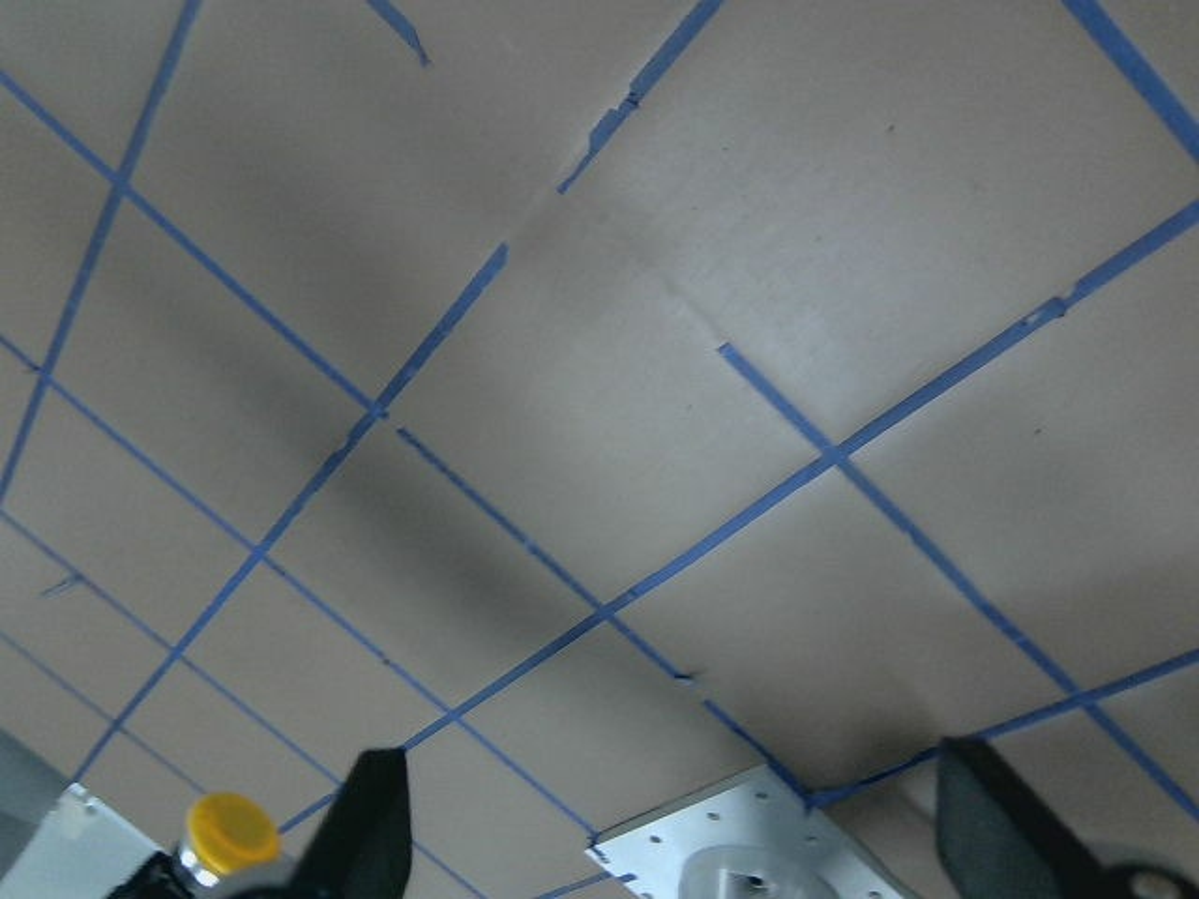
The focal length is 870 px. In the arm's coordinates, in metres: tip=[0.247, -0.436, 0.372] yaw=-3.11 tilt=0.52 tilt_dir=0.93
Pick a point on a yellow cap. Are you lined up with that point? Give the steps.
Yellow cap: pixel (229, 825)
Spot straight below the gripper: (861, 227)
Offset right in the image ≈ -0.265 m
Offset up in the image ≈ -0.264 m
Image right, in the arm's axes = (cos(yaw), sin(yaw)) = (cos(-3.11), sin(-3.11)) = (-1.000, -0.032)
Image up, in the arm's axes = (-sin(yaw), cos(yaw)) = (0.032, -1.000)
Move = offset right · image right + offset up · image up = -0.265 · (-1.000, -0.032) + (-0.264) · (0.032, -1.000) = (0.257, 0.272) m
Target = tip + move = (0.247, -0.436) + (0.257, 0.272) = (0.504, -0.164) m
Distance to move = √(0.257² + 0.272²) = 0.374 m
Lined up (within 0.02 m)? 0.374 ≥ 0.02, so no
